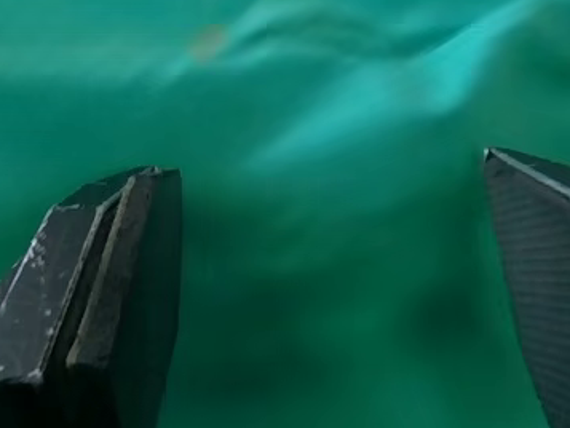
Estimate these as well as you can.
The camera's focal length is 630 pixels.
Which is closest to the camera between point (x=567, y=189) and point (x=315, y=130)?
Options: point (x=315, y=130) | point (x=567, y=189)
point (x=567, y=189)
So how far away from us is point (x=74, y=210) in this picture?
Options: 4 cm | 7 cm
7 cm
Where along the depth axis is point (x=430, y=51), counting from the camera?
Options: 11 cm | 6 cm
11 cm
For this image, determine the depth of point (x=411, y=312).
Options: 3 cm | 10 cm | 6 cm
10 cm
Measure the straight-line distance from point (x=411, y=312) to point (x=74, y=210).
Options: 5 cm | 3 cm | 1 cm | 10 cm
5 cm
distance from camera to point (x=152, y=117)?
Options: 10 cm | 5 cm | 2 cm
10 cm
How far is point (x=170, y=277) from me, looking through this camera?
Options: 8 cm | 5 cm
8 cm
